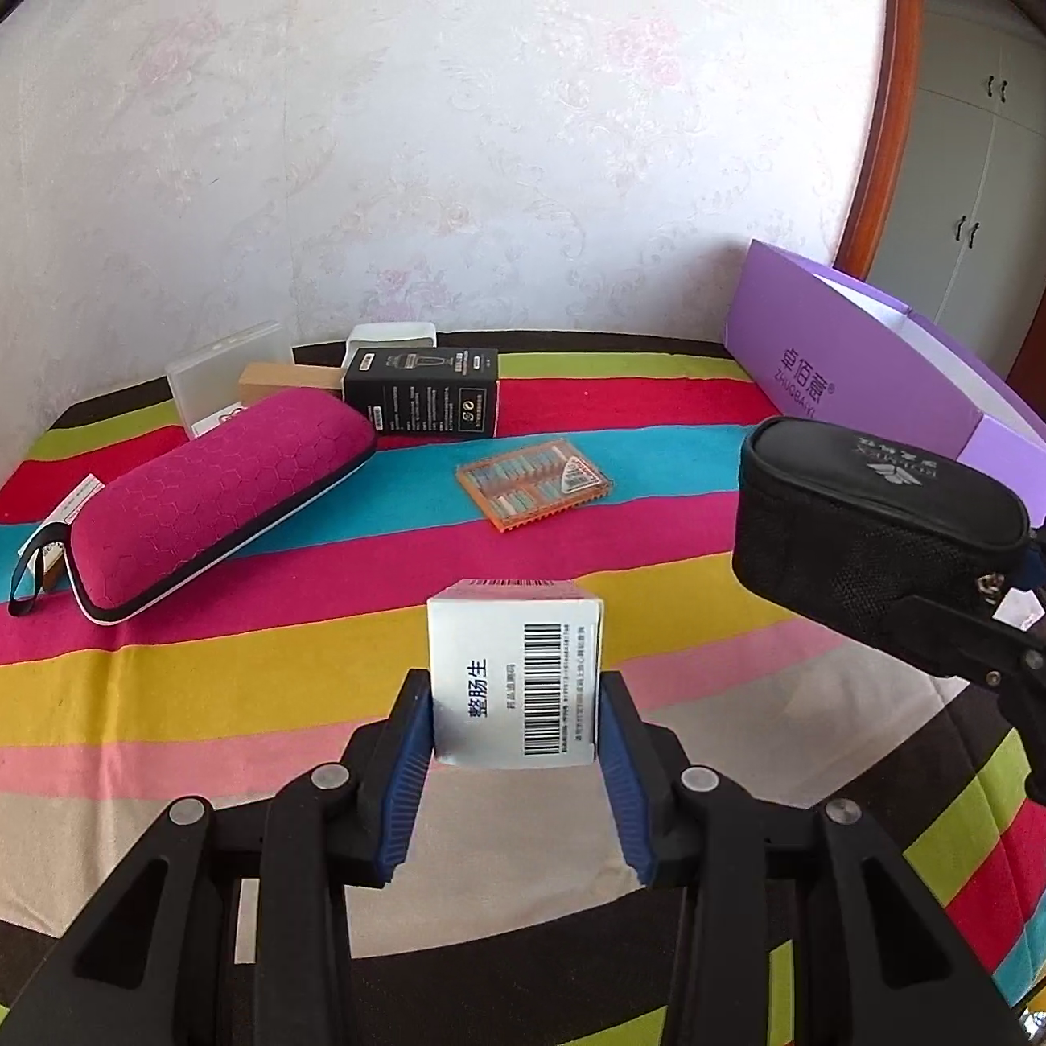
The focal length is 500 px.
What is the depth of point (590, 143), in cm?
28.4
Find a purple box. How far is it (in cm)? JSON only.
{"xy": [830, 347], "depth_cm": 27.0}
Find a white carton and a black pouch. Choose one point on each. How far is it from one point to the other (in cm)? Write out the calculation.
White carton: pixel (512, 648), depth: about 10.4 cm
Black pouch: pixel (848, 525), depth: about 11.2 cm
Difference across the image: about 9.5 cm
Depth difference = 11.2 - 10.4 = 0.8 cm
Straight-line distance = sqrt(difference across the image^2 + depth difference^2) = sqrt(9.5^2 + 0.8^2) = 9.5 cm
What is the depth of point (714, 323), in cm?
43.2
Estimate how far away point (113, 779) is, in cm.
12.5
